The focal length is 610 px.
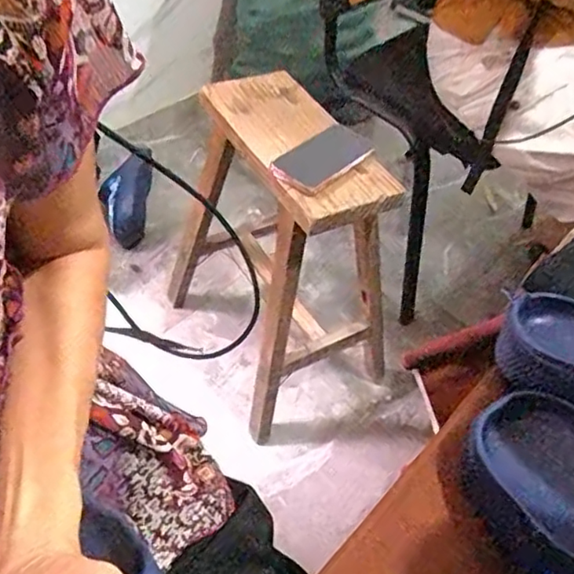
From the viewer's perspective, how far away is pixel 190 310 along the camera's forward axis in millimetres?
1346

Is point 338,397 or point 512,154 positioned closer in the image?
point 512,154

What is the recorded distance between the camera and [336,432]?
116.5cm

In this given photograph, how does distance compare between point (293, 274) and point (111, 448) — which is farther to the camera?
point (293, 274)

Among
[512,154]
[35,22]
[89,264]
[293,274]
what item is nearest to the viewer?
[35,22]

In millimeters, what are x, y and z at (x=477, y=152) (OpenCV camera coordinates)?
(344, -242, 1096)

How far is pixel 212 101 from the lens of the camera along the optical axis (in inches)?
38.94

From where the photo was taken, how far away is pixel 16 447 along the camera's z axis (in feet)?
1.074

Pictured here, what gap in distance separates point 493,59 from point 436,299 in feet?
1.935

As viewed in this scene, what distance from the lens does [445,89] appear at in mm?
1150

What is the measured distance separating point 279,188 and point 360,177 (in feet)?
0.397

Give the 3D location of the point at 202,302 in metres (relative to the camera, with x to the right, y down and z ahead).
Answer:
(-0.188, 0.035, 1.356)

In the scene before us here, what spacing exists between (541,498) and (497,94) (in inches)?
33.08

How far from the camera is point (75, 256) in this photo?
15.53 inches

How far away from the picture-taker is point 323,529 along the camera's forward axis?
42.51 inches

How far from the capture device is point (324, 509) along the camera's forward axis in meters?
1.093

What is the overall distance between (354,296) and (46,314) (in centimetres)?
108.3

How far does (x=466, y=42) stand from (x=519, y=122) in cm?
19.6

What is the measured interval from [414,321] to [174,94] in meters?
1.169

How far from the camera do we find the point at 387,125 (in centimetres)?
117.0

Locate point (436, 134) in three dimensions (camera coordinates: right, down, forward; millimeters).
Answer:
(291, -297, 1186)

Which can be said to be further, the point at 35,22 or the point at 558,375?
the point at 558,375

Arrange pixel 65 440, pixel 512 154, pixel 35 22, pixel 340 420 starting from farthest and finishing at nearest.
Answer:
pixel 340 420, pixel 512 154, pixel 65 440, pixel 35 22
